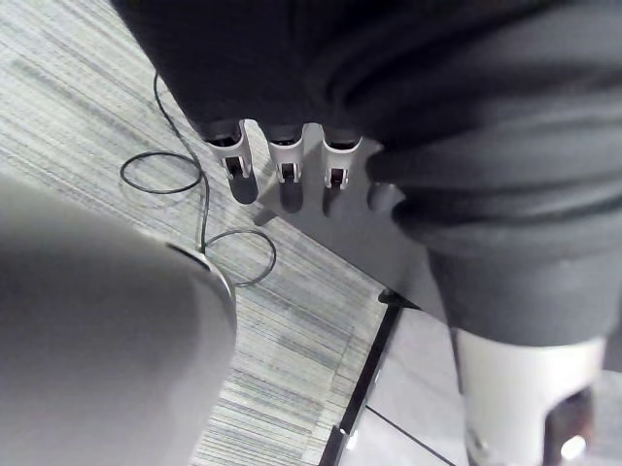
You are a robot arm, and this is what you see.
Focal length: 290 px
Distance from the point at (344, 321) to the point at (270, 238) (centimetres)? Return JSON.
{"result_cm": 28.7}

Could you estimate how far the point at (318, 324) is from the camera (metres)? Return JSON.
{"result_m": 0.713}

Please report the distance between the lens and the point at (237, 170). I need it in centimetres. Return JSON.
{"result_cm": 14.6}

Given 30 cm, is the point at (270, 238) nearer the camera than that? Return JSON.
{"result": false}

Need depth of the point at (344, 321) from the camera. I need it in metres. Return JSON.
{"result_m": 0.750}

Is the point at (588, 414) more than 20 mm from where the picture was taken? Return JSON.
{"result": true}

